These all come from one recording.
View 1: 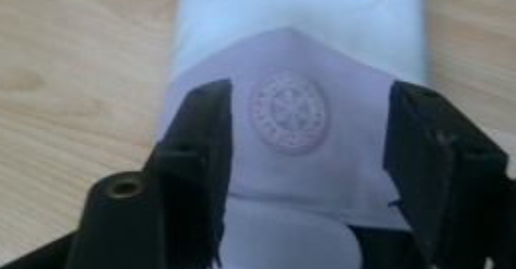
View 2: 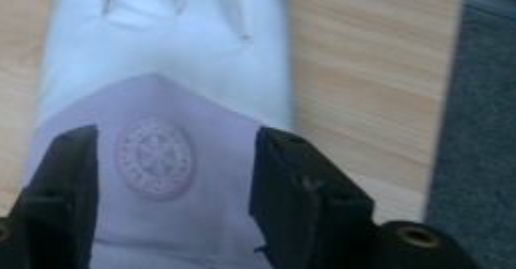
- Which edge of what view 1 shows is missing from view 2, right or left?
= left
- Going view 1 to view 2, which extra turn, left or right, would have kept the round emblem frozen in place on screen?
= left
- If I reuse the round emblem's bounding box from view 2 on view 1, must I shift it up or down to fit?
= up
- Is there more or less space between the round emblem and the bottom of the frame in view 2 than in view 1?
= less
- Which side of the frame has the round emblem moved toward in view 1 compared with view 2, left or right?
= right
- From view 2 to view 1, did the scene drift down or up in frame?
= up
